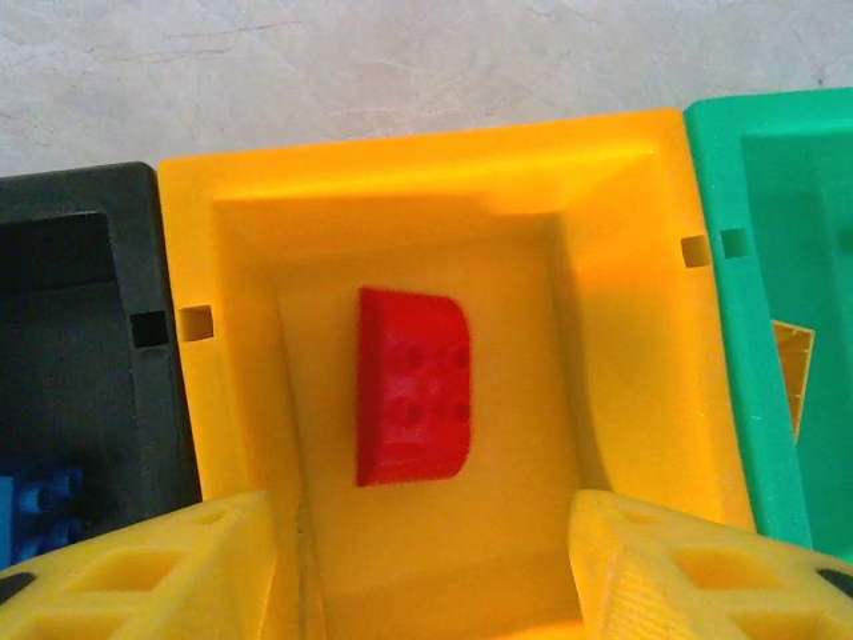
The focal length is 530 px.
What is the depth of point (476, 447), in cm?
18.8
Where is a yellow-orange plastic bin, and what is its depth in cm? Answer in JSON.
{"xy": [627, 175], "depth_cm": 13.2}
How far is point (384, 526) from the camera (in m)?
0.183
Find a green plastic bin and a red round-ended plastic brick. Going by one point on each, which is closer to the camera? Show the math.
Green plastic bin: at (760, 200), depth ≈ 20.6 cm
Red round-ended plastic brick: at (415, 387), depth ≈ 14.4 cm
Compare the depths: 14.4 < 20.6
Answer: red round-ended plastic brick
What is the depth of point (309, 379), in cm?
18.1
